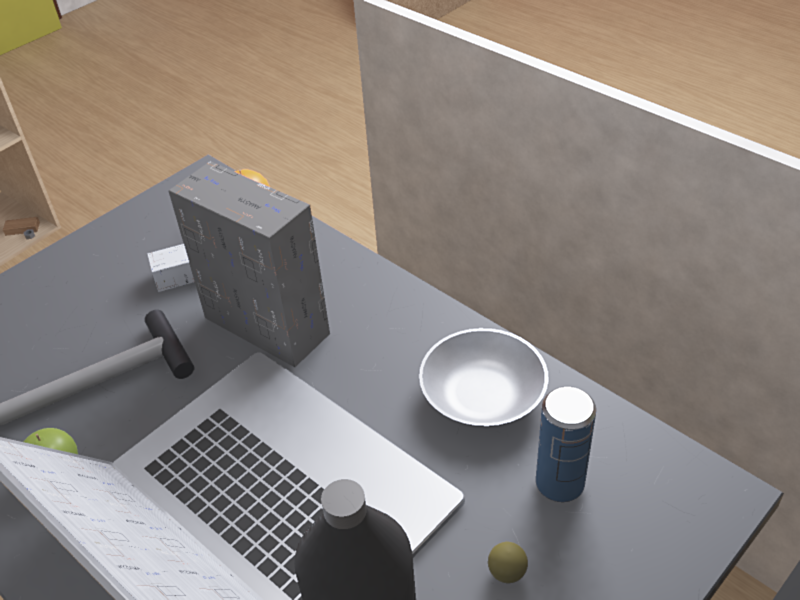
Q1. Which one is deeper in the image, the hammer at [106, 370] or the ball at [507, 562]?
A1. the hammer

Q2. Camera distance of the spot at [655, 295]?
A2. 1449 millimeters

Q3. which is nearer, the box at [253, 260] or the spot at [126, 252]
A3. the box at [253, 260]

Q4. Tell me the distance from the viewpoint to the laptop at [222, 491].
A4. 982 millimeters

Q5. Give the depth of the spot at [211, 292] relative to the camera.
A5. 1138 millimeters

